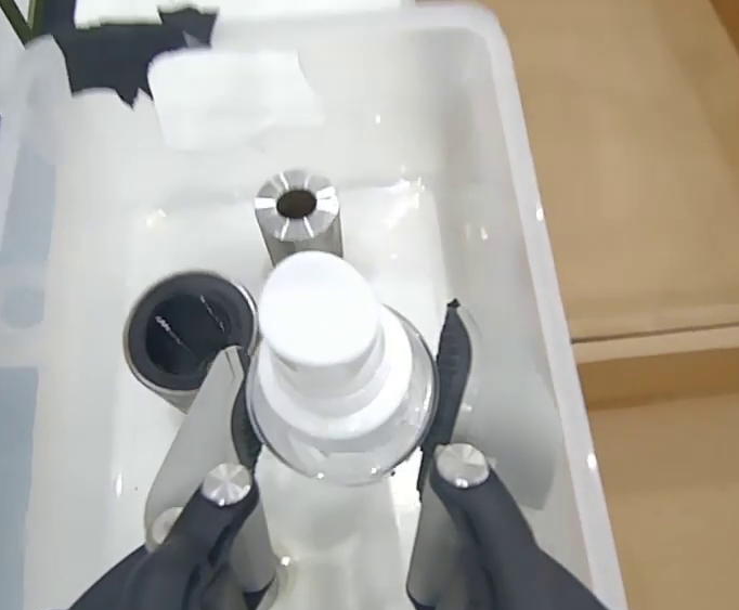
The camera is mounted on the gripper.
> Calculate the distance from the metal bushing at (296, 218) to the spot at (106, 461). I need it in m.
0.145 m
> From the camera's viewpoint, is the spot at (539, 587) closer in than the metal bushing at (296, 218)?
Yes
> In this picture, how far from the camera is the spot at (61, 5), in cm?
103.6 cm
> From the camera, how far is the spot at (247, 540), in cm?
8.3 cm
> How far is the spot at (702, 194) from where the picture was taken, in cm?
29.4 cm
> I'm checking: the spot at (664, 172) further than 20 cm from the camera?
Yes
